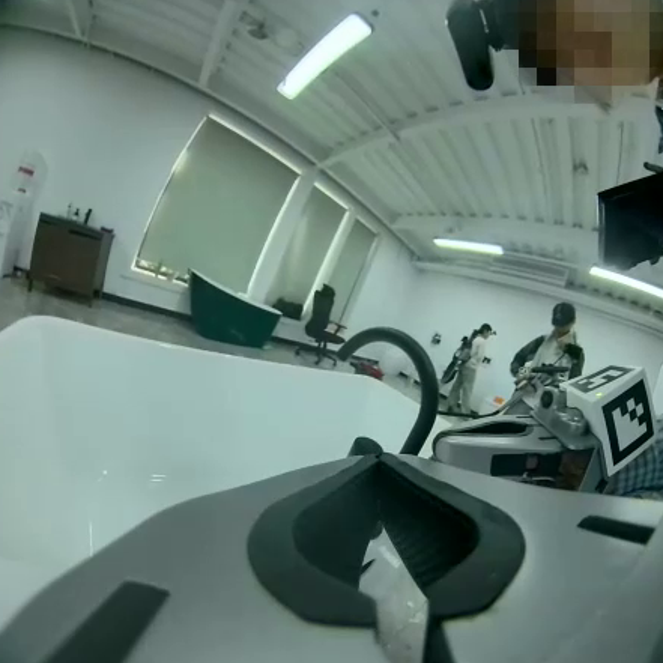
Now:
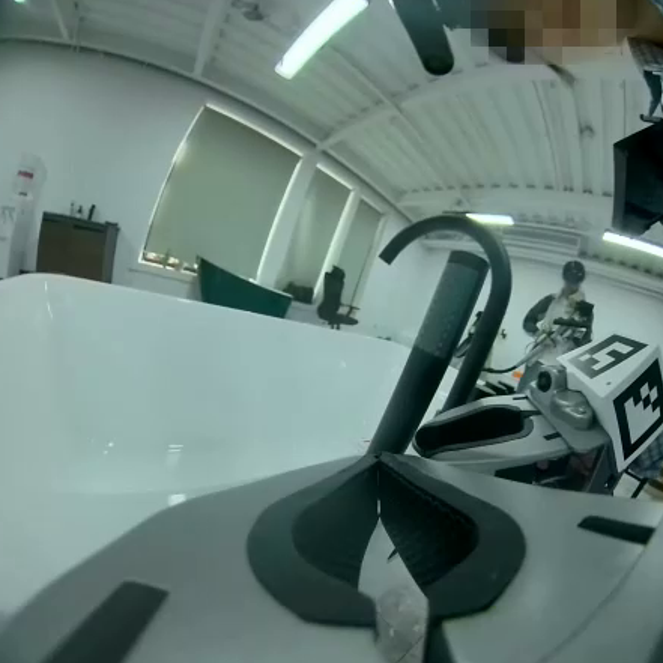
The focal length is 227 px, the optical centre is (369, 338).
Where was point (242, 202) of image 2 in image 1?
[238, 216]
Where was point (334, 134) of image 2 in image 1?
[333, 155]
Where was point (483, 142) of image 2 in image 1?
[477, 173]
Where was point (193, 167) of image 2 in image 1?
[192, 178]
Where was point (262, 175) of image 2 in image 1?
[259, 190]
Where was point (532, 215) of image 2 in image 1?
[522, 246]
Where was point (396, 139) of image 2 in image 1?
[392, 164]
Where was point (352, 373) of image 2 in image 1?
[327, 409]
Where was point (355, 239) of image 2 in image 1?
[347, 258]
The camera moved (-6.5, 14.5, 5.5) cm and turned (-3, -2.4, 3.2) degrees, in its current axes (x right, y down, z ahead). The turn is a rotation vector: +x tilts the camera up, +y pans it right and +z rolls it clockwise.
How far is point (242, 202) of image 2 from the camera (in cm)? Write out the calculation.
Same point in image 1: (238, 216)
Lens distortion: too large to triangulate
Estimated depth ≈ 274.8 cm
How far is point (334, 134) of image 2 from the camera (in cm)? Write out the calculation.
Same point in image 1: (333, 155)
Lens distortion: too large to triangulate
Estimated depth ≈ 258.3 cm
